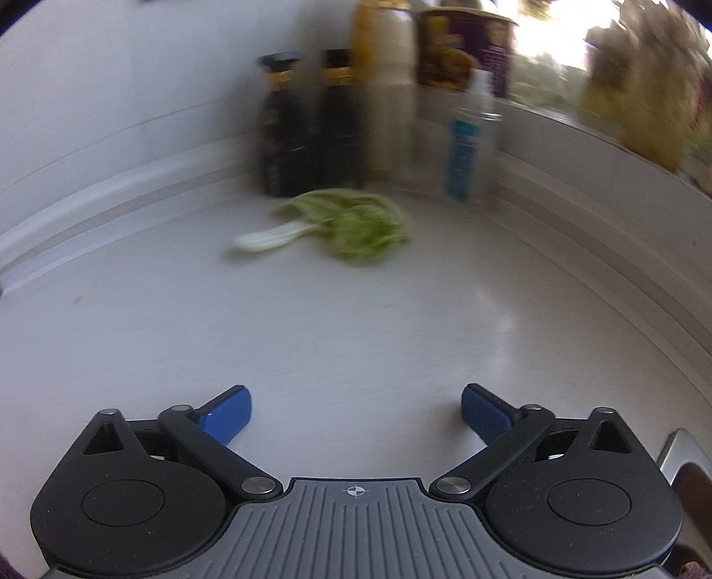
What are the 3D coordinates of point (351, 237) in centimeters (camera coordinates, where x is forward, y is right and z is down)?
(23.6, -0.4, -3.8)

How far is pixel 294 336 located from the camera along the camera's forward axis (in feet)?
0.60

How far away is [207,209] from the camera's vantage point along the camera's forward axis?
317mm

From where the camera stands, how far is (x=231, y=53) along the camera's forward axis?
0.26 m

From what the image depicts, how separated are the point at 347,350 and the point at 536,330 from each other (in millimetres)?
121

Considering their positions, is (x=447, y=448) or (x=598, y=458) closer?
(x=598, y=458)

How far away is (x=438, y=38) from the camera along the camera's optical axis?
279 millimetres

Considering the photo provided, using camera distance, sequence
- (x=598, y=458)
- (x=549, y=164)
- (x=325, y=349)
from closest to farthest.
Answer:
(x=598, y=458)
(x=325, y=349)
(x=549, y=164)

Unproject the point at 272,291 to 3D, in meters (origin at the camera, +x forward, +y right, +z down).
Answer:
(0.214, -0.056, 0.001)

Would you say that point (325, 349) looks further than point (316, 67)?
No

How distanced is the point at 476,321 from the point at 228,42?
0.35 m

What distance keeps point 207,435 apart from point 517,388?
0.15m

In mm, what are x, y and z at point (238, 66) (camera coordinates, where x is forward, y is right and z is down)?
(269, -125, -236)

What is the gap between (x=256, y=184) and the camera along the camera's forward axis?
1.127 ft

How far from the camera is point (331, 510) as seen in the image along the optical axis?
1.85 inches

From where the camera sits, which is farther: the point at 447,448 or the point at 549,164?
the point at 549,164

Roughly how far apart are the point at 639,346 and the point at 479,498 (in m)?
0.22

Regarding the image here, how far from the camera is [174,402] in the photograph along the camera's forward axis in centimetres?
14.6

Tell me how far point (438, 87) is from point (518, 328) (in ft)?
0.98

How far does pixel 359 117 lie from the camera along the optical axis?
29.1cm

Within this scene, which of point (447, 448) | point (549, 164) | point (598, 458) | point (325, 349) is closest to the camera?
point (598, 458)

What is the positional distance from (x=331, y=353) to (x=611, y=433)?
14.0 cm

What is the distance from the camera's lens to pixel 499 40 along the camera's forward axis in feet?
0.81
